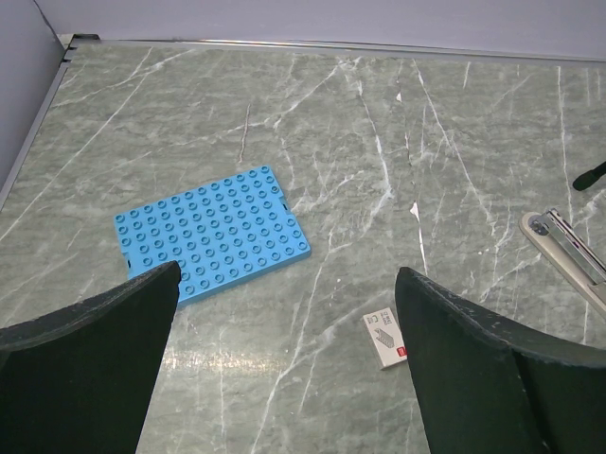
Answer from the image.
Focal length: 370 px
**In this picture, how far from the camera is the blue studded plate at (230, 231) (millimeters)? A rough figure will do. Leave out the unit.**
418

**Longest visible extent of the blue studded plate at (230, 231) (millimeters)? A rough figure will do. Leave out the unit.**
186

